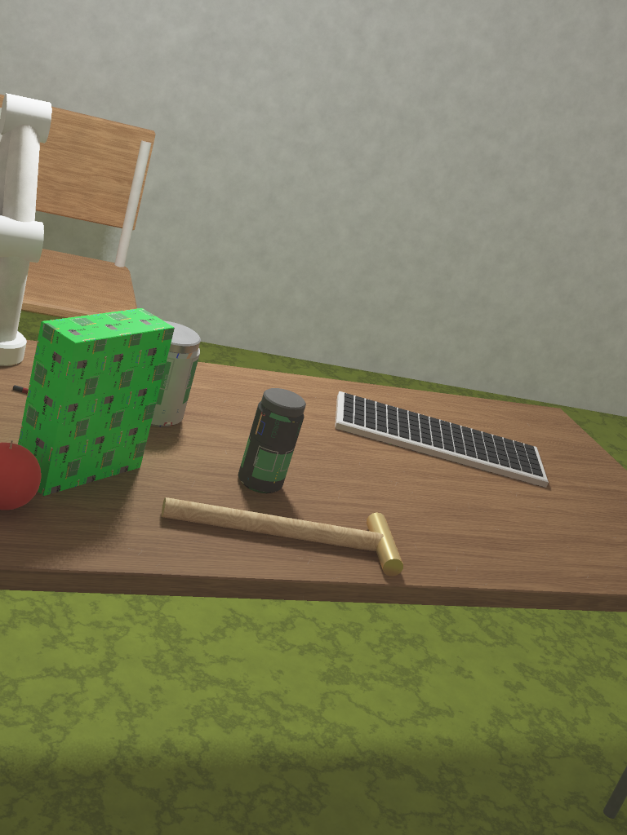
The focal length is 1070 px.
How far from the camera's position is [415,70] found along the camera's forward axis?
11.956ft

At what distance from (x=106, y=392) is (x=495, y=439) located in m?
0.77

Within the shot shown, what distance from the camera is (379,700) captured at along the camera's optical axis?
235.9 centimetres

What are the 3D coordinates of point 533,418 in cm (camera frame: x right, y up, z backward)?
(41.3, -0.2, -200.6)

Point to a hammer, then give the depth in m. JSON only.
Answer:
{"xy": [294, 528], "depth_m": 1.356}

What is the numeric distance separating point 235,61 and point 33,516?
102.03 inches

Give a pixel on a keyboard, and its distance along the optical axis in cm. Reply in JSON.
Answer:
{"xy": [439, 439], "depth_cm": 175.1}

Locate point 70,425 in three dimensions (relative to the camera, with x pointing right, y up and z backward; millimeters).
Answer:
(-289, -9, -1273)

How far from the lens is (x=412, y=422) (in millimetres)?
1780

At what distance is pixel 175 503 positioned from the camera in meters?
1.32

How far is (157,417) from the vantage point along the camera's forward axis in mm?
1531

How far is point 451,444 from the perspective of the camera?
1747 millimetres

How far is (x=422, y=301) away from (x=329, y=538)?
278.7 centimetres

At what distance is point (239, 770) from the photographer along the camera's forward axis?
2.05 m

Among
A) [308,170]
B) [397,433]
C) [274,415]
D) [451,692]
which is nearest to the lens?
[274,415]

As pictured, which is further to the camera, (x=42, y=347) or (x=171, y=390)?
(x=171, y=390)

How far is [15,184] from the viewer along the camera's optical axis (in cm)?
152.0

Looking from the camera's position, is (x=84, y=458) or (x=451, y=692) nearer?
(x=84, y=458)

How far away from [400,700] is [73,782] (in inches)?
30.74
